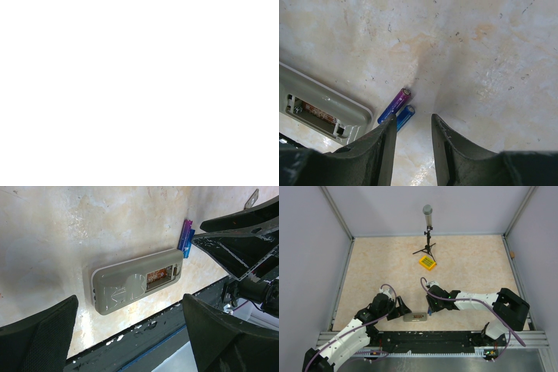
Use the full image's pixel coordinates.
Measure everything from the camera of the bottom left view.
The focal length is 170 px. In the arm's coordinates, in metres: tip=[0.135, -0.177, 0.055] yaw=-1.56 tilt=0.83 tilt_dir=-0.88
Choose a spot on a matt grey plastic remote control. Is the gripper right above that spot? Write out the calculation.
Matt grey plastic remote control: at (127, 285)
Spot straight below the gripper: (113, 287)
Offset right in the picture ≈ 0.015 m
Offset up in the picture ≈ -0.002 m
Picture right, in the arm's axes = (cos(yaw), sin(yaw)) = (cos(-1.56), sin(-1.56)) = (0.011, -1.000)
Picture up, in the arm's axes = (-sin(yaw), cos(yaw)) = (1.000, 0.011)
Move = offset right × picture right + offset up × picture up = 0.015 × (0.011, -1.000) + (-0.002) × (1.000, 0.011) = (-0.002, -0.015) m
Target = tip + move = (0.135, -0.177) + (-0.002, -0.015) = (0.133, -0.192) m
Distance to move = √((-0.002)² + (-0.015)²) = 0.015 m
Lined up (within 0.02 m)? 0.015 < 0.02, so yes
